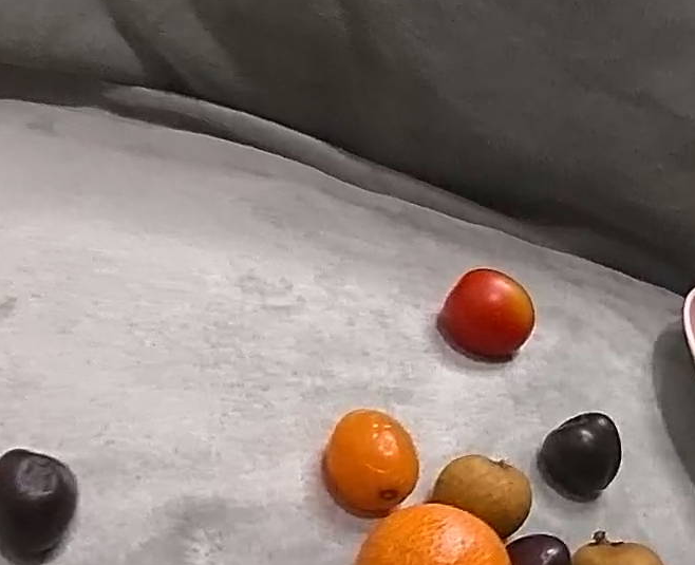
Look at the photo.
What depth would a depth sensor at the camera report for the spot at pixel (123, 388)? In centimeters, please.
From where the picture was taken, the spot at pixel (123, 388) is about 17.4cm away.

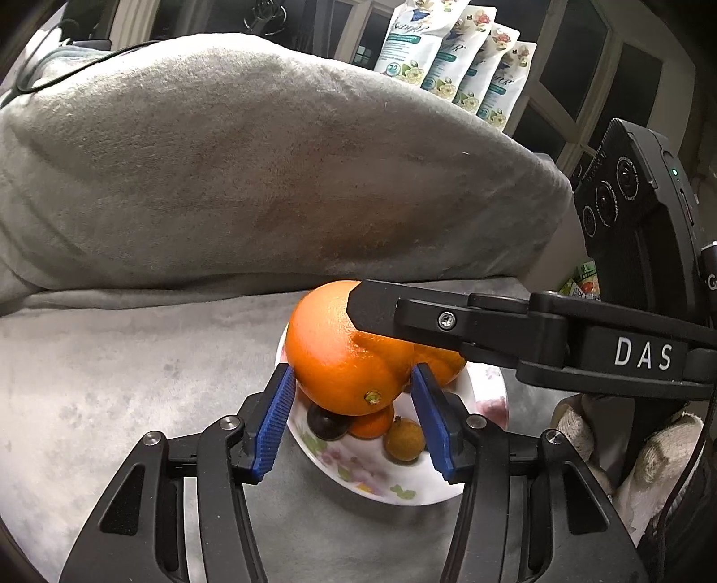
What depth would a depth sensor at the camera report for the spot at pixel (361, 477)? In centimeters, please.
From where the picture was taken, the spot at pixel (361, 477) is about 12.8cm away.

